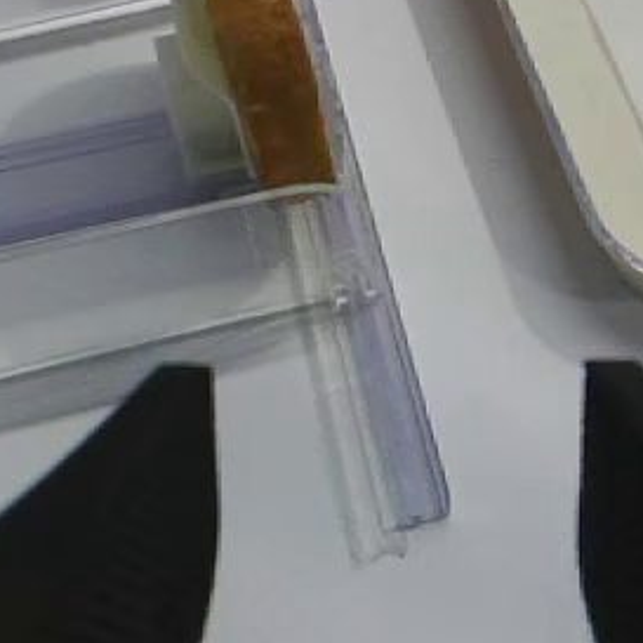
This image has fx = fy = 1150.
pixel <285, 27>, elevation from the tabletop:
8.6 centimeters
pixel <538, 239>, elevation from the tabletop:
0.0 centimeters
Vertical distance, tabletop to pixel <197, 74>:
5.6 centimeters
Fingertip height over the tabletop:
16.3 centimeters
